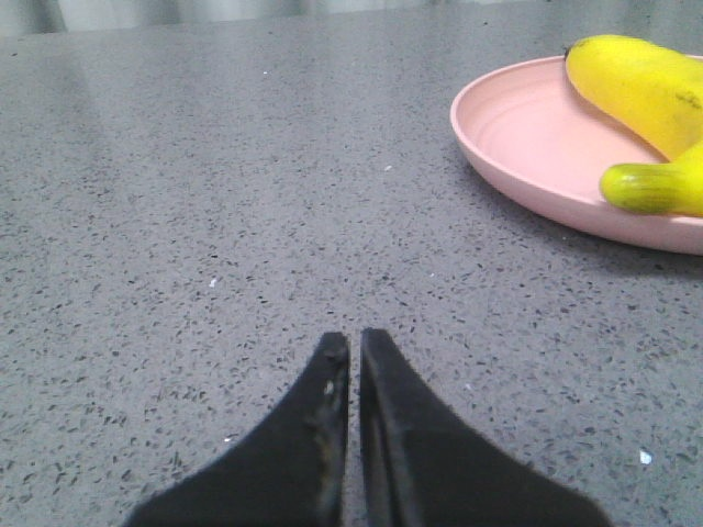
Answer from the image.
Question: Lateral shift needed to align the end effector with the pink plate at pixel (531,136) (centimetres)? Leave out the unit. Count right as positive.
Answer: 10.4

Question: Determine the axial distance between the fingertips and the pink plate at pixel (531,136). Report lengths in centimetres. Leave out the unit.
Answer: 20.9

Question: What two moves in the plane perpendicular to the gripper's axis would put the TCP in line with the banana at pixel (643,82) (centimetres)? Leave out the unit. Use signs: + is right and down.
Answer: [14.6, -5.1]

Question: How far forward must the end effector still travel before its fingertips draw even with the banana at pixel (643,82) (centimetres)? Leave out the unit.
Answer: 18.0

